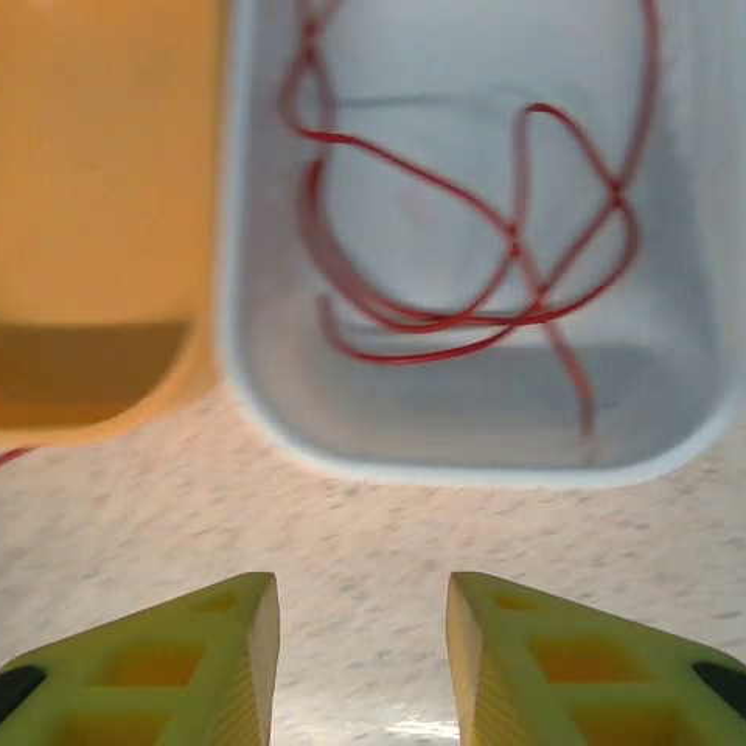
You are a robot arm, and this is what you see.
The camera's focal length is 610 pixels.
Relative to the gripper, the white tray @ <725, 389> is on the right.
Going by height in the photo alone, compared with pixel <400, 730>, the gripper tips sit higher.
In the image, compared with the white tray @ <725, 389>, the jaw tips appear lower.
